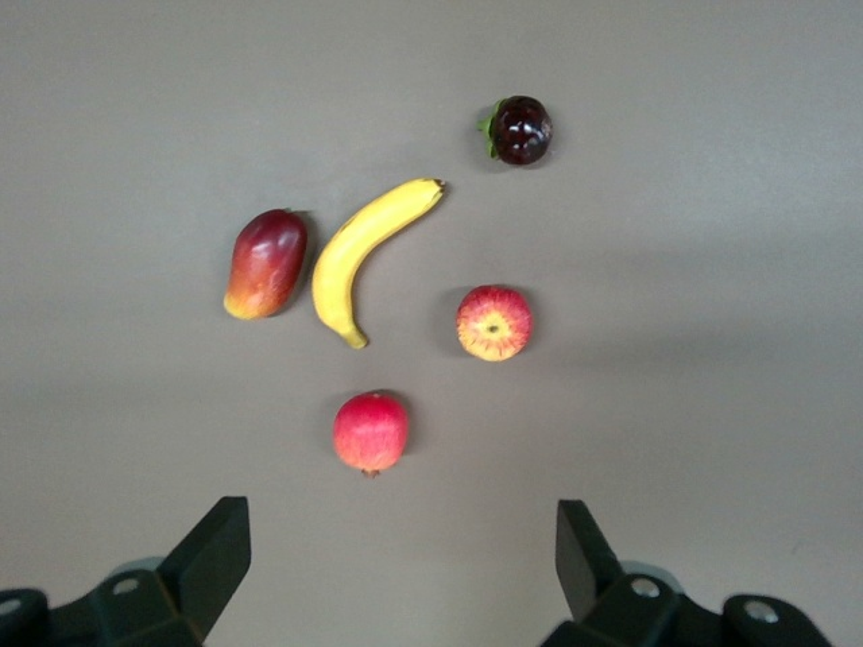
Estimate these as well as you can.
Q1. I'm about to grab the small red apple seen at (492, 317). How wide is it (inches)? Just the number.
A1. 2.8

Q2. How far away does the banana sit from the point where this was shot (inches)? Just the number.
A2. 19.8

